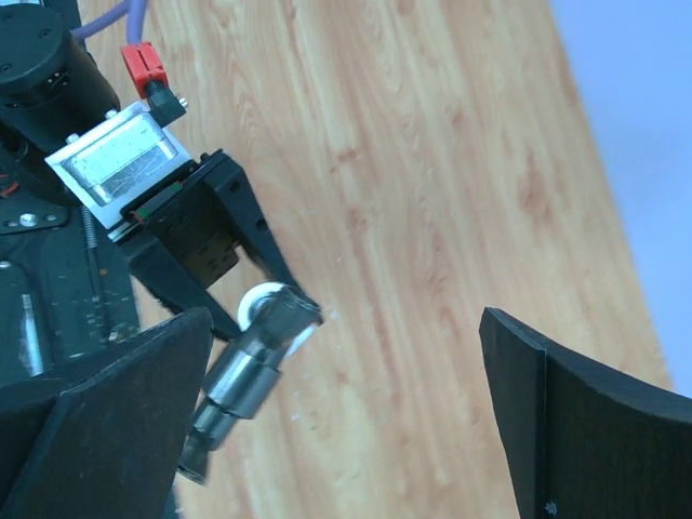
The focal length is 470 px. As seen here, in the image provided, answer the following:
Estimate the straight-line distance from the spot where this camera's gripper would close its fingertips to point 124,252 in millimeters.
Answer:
151

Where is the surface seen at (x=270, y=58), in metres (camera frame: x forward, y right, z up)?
(0.612, -0.098, 0.264)

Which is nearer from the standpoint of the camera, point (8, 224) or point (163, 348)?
point (163, 348)

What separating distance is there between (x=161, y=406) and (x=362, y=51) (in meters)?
0.632

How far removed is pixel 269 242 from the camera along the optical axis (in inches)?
11.60

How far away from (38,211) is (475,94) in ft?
1.926

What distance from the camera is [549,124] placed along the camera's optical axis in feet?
2.352

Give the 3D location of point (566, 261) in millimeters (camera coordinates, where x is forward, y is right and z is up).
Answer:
(679, 328, -2)

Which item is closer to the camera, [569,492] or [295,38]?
[569,492]

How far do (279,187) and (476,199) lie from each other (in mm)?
278

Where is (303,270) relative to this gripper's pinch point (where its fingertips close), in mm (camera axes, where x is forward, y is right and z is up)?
(423, -51, 5)

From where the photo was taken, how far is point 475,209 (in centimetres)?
65.3

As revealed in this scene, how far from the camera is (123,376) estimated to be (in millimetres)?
97

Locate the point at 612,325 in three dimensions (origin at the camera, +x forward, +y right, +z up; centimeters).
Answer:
(68.0, 40.1, -10.0)

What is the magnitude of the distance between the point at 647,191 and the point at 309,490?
62.5 cm

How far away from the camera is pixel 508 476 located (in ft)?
1.947

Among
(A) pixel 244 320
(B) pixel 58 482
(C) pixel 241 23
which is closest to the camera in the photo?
(B) pixel 58 482

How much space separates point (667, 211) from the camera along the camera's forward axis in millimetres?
645

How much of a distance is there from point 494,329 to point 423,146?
550 mm

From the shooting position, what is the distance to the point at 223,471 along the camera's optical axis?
1.668ft

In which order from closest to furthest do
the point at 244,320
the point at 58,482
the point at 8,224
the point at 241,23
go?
the point at 58,482
the point at 244,320
the point at 8,224
the point at 241,23

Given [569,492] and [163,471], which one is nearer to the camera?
[569,492]

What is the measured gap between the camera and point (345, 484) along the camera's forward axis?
1.769ft

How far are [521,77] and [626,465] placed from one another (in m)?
0.765

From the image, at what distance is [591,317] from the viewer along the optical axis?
67.2cm

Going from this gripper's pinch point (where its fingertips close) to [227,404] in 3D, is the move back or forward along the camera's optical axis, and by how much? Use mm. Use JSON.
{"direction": "forward", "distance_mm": 45}

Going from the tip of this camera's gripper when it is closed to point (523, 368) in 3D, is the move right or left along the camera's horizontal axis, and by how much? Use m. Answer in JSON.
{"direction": "right", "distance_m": 0.042}
